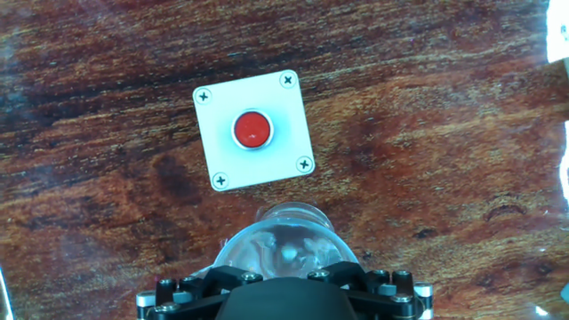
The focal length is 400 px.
[request] Estimate how far from the lens the point at [265, 148] is. Tell me briefly.
[reply] The camera is 27.7 cm from the point at [265, 148].
[request] Estimate how far from the lens the point at [372, 35] is. Tell me briefly.
[reply] The camera is 36.3 cm from the point at [372, 35].
[request] Estimate how far from the lens the point at [124, 123] is. Tell me briefly.
[reply] The camera is 36.4 cm from the point at [124, 123].
[request] Estimate how far from the lens the point at [84, 73] is. Tell me briefly.
[reply] The camera is 36.2 cm from the point at [84, 73].
